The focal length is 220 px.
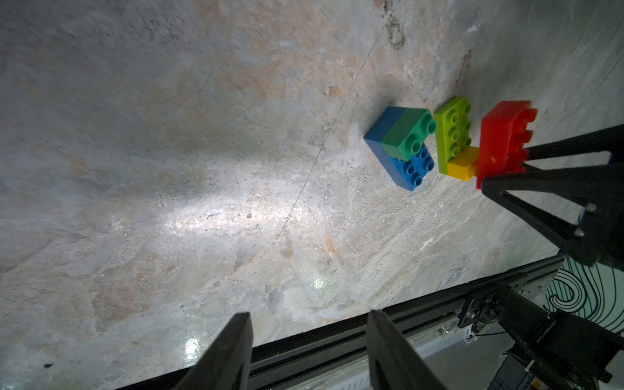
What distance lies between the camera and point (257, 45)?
0.125m

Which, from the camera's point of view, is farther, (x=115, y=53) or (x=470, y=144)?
(x=470, y=144)

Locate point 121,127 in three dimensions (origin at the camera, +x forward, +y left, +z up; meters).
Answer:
(0.112, 0.096, 0.034)

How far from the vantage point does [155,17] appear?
0.341 feet

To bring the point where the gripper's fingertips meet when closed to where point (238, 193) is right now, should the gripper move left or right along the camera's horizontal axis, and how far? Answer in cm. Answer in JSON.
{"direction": "left", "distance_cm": 4.8}

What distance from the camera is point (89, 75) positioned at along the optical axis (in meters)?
0.101

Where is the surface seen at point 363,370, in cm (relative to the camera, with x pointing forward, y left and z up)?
(29.9, -7.6, -21.9)

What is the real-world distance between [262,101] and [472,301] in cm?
43.4

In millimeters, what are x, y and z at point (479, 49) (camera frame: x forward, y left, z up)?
(193, -151, 123)

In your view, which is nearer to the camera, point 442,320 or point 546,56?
point 546,56

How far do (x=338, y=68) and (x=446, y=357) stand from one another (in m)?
0.521

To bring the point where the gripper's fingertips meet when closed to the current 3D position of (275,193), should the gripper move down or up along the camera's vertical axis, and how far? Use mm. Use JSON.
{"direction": "up", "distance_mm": 54}

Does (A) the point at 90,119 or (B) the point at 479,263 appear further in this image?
(B) the point at 479,263

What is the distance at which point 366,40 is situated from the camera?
150 millimetres

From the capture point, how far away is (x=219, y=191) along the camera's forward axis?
0.473 feet

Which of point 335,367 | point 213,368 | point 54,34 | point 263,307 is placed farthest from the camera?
point 335,367

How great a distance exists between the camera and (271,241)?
0.174 m

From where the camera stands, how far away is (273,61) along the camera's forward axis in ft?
0.429

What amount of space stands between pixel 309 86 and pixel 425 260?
24.3cm

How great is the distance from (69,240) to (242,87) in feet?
0.407

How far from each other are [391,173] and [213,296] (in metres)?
0.176

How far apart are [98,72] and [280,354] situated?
0.245 m

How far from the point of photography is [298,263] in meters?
0.193

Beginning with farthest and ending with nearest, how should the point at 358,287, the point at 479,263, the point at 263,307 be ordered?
the point at 479,263 > the point at 358,287 > the point at 263,307

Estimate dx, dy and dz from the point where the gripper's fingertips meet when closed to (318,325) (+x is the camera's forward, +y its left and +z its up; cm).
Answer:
(14.0, -1.1, -7.7)

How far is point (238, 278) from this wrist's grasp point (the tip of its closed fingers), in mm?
96

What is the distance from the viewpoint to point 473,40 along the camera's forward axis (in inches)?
7.35
